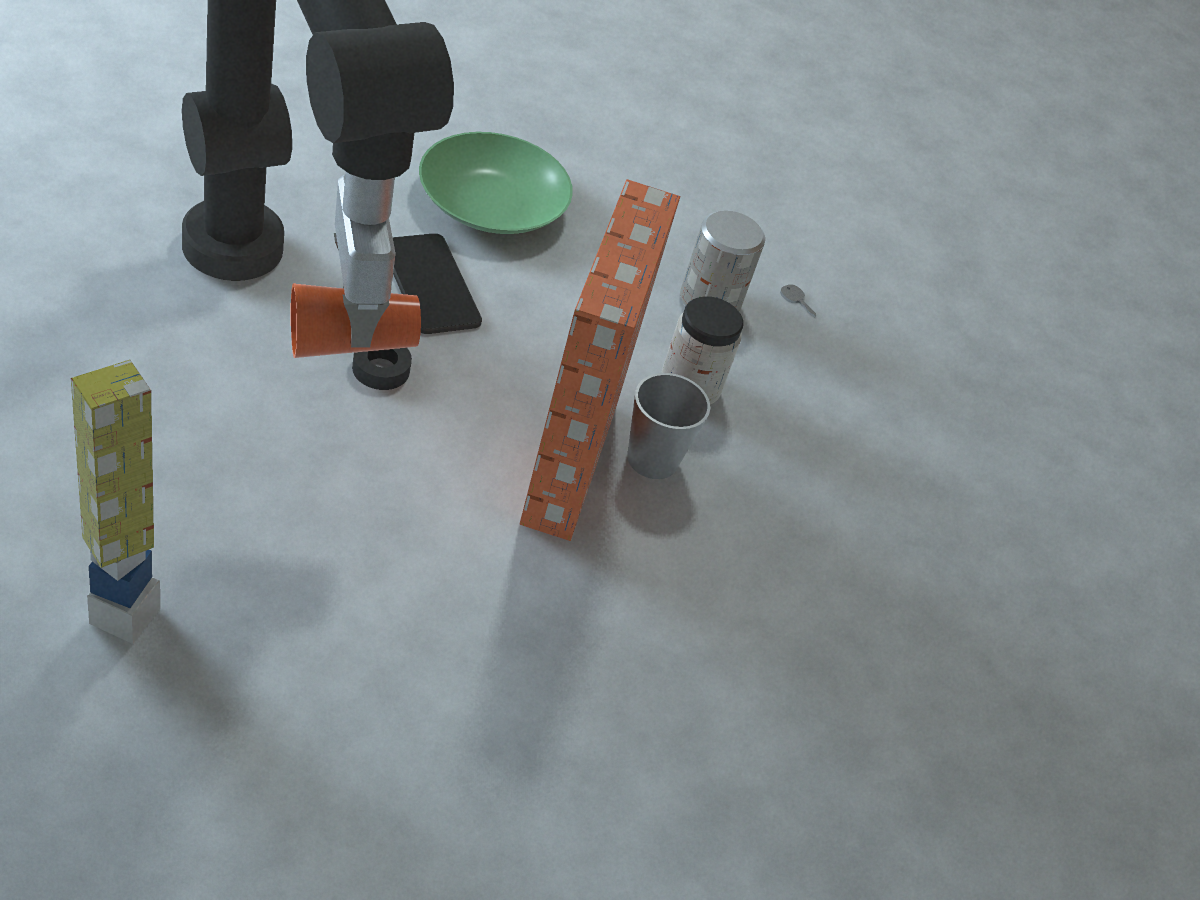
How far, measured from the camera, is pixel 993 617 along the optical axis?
1.534m

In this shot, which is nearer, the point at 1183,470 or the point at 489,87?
the point at 1183,470

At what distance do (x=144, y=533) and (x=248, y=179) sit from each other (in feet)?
1.575

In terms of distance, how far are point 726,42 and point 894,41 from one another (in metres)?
0.279

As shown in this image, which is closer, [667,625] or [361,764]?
[361,764]

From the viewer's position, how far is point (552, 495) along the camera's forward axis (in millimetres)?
1448

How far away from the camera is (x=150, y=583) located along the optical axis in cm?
130.6

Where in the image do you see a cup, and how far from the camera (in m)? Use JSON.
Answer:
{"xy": [333, 325], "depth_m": 1.313}

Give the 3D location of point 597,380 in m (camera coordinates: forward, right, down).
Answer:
(1.331, -0.002, -0.061)

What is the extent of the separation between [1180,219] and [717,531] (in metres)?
0.972

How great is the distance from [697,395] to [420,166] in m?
0.476

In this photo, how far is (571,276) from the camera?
175.6cm

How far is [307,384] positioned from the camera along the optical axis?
1.558 metres

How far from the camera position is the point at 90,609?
1.299m

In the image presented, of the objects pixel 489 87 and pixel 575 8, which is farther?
pixel 575 8

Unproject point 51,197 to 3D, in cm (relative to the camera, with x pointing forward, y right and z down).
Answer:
(166.7, -60.4, -27.8)

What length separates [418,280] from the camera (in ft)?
5.530

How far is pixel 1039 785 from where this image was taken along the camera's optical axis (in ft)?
4.614
